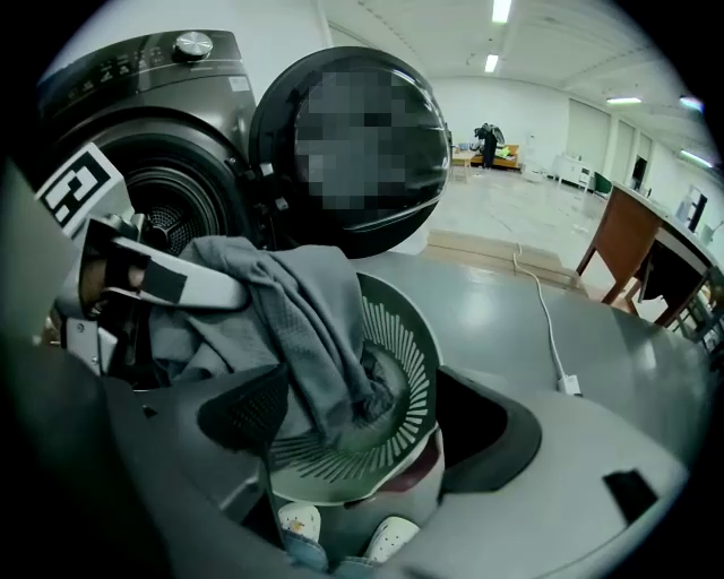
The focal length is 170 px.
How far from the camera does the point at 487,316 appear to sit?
19.33 inches

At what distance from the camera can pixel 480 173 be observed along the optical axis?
10.551ft

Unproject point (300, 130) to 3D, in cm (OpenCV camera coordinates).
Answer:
(-9.4, -23.8, 20.0)

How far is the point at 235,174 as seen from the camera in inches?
9.26

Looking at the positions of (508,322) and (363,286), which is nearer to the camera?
(363,286)

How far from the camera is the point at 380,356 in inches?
18.28

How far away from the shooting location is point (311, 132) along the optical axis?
0.682ft

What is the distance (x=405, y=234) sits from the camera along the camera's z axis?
461 mm

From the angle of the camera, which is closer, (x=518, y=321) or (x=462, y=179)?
(x=518, y=321)

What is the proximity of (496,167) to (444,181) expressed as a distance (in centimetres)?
577.9

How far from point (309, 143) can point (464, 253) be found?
0.970 meters

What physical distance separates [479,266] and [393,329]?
2.426ft

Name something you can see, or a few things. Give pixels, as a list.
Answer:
- garment [300,307]

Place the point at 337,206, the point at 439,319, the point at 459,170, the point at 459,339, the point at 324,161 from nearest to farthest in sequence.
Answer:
the point at 324,161, the point at 337,206, the point at 459,339, the point at 439,319, the point at 459,170

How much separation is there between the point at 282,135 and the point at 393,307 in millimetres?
340

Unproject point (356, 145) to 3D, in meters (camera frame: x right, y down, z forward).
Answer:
(-0.008, -0.242, 0.246)

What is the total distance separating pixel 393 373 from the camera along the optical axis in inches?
16.96

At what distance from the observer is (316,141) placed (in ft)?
0.717
